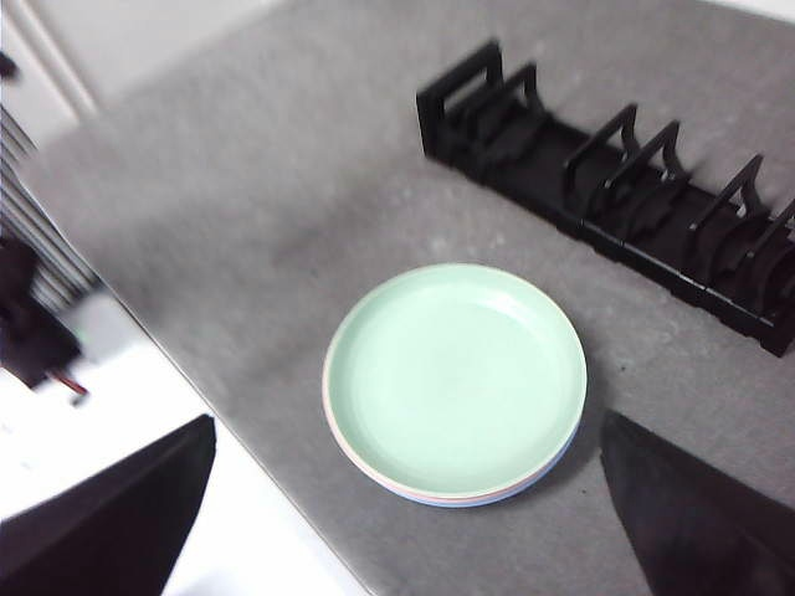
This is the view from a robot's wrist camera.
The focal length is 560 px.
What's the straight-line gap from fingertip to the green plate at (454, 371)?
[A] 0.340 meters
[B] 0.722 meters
[A]
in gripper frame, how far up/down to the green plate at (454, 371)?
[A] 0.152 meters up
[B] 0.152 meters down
[B]
